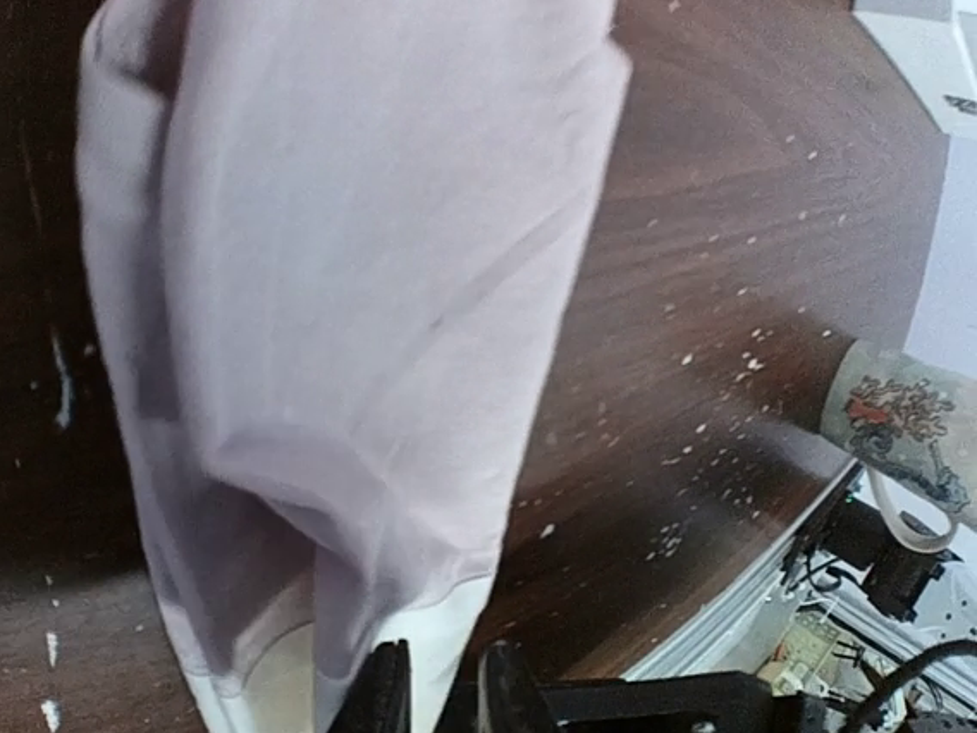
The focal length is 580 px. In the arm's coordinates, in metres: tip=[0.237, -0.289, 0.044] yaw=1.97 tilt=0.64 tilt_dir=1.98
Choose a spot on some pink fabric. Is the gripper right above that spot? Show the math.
Pink fabric: at (343, 248)
Going straight down, the gripper lands at: (345, 547)
Offset right in the image ≈ 0.004 m
Offset up in the image ≈ 0.066 m
Image right, in the arm's axes = (cos(yaw), sin(yaw)) = (cos(1.97), sin(1.97)) = (-0.389, 0.921)
Image up, in the arm's axes = (-sin(yaw), cos(yaw)) = (-0.921, -0.389)
Move = offset right × image right + offset up × image up = 0.004 × (-0.389, 0.921) + 0.066 × (-0.921, -0.389) = (-0.062, -0.022) m
Goal = tip + move = (0.237, -0.289) + (-0.062, -0.022) = (0.175, -0.311) m
Length of the move = √((-0.062)² + (-0.022)²) = 0.066 m
Lined up (within 0.02 m)? 0.066 ≥ 0.02, so no
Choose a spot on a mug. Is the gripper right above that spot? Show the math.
Mug: at (891, 422)
Going straight down, the gripper lands at: (345, 547)
Offset right in the image ≈ 0.330 m
Offset up in the image ≈ -0.066 m, after correcting for the viewing angle (in raw pixels, the point is above the landing spot)
Image right, in the arm's axes = (cos(yaw), sin(yaw)) = (cos(1.97), sin(1.97)) = (-0.389, 0.921)
Image up, in the arm's axes = (-sin(yaw), cos(yaw)) = (-0.921, -0.389)
Move = offset right × image right + offset up × image up = 0.330 × (-0.389, 0.921) + (-0.066) × (-0.921, -0.389) = (-0.068, 0.330) m
Goal = tip + move = (0.237, -0.289) + (-0.068, 0.330) = (0.169, 0.041) m
Length of the move = √((-0.068)² + 0.330²) = 0.337 m
Lined up (within 0.02 m)? 0.337 ≥ 0.02, so no
